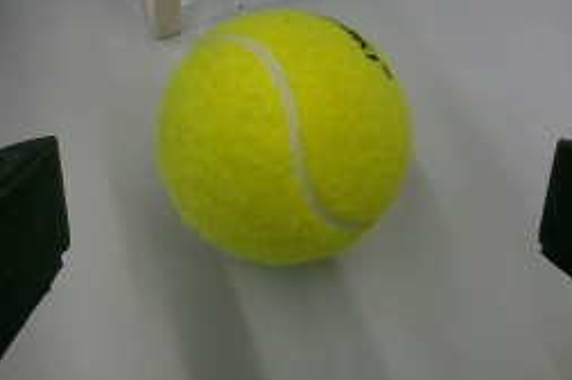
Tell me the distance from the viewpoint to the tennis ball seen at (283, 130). 0.104 meters.
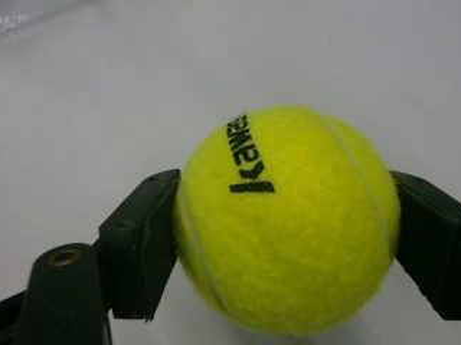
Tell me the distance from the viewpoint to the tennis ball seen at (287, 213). 0.068 meters.
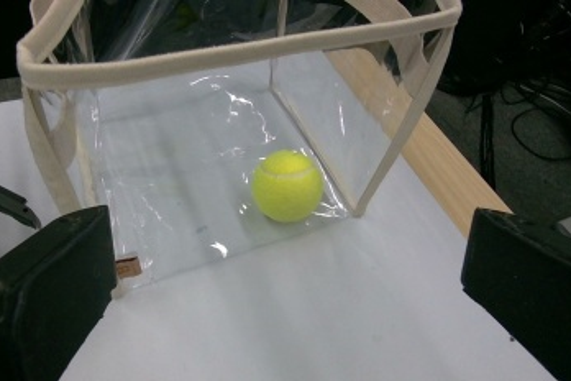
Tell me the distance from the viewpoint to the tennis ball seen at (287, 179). 0.306 meters.
